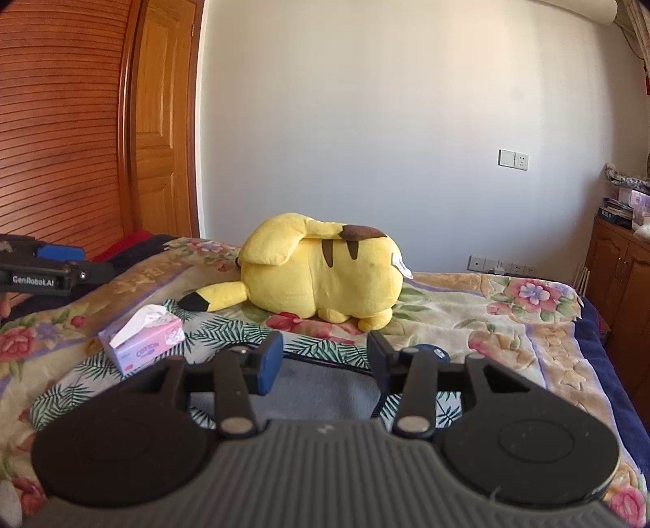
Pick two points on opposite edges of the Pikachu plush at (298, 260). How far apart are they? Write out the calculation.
Physical size ~ 21.4 cm
Edge pixels: (292, 312), (304, 216)
Apparent size = sqrt((304 - 292)**2 + (312 - 216)**2) = 97 px
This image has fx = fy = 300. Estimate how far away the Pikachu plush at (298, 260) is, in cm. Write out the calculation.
Distance from the camera = focal length * physical size / apparent size = 300 * 21.4 / 97 = 66.2 cm
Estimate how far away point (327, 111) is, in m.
1.433
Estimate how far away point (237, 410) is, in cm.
6.1
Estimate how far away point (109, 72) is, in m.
0.602
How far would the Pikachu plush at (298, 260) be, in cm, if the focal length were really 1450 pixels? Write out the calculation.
Distance from the camera = focal length * physical size / apparent size = 1450 * 21.4 / 97 = 319.9 cm
